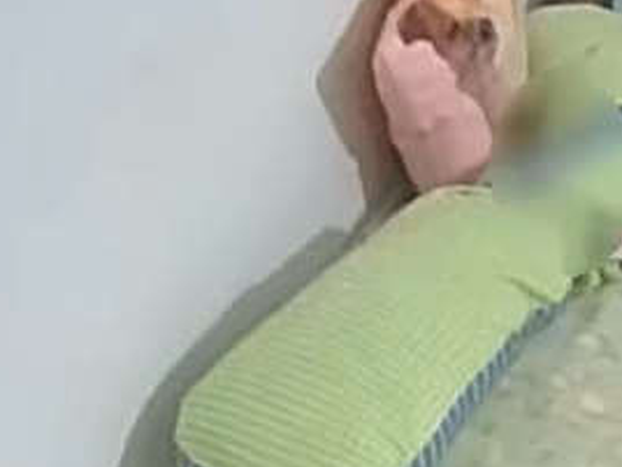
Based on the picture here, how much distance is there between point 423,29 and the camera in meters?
1.42

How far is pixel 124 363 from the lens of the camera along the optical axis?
1.24m

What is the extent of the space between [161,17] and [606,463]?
1.628 ft

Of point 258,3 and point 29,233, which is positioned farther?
point 258,3

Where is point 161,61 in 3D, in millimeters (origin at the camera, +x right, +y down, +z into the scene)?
(-118, -136, 1242)

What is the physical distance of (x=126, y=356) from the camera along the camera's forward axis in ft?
4.05

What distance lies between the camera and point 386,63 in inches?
55.41

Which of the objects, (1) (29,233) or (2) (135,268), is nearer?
(1) (29,233)

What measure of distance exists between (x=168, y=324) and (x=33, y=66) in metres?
0.28

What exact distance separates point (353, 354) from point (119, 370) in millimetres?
186

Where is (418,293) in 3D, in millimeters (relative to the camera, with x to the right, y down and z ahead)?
(82, 46, 1197)

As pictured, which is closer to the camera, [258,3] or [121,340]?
[121,340]

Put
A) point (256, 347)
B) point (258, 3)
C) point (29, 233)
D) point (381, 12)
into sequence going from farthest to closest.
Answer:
point (381, 12) > point (258, 3) > point (256, 347) > point (29, 233)

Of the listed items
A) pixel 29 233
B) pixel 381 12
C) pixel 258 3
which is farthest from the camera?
pixel 381 12

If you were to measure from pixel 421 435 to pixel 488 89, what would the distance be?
0.42 m

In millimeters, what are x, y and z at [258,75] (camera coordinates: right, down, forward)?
(-45, -137, 1369)

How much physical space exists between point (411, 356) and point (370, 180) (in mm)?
380

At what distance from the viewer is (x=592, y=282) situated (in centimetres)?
141.7

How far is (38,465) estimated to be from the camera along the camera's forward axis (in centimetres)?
114.7

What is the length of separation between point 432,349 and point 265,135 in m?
0.29

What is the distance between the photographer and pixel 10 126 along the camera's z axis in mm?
1071

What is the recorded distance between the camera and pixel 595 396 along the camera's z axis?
51.73 inches

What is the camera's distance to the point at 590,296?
1419 millimetres
